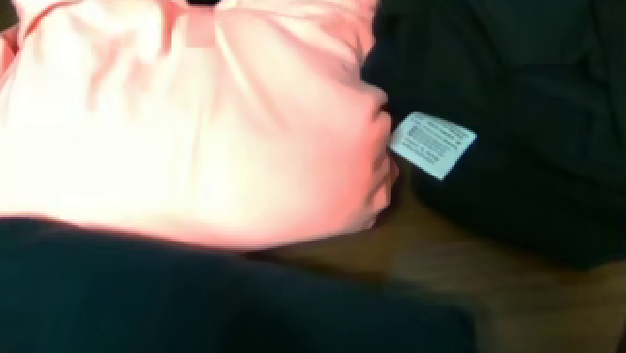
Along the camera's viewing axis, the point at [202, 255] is 8.0 in out.
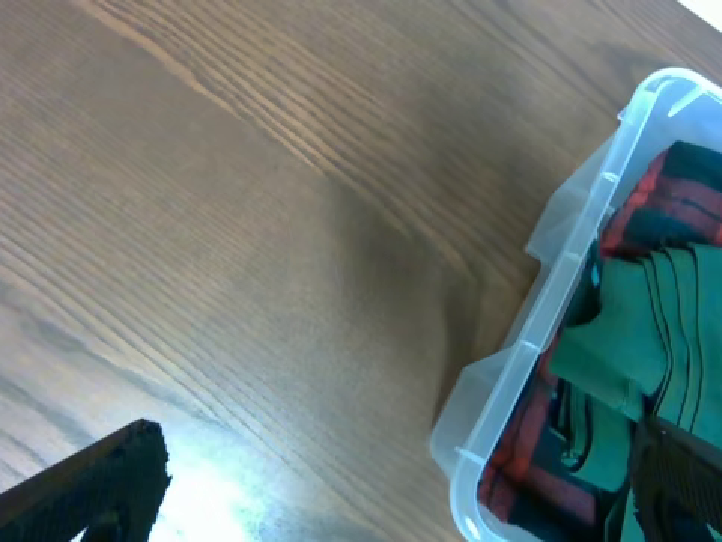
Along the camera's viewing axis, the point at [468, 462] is 8.4 in out.
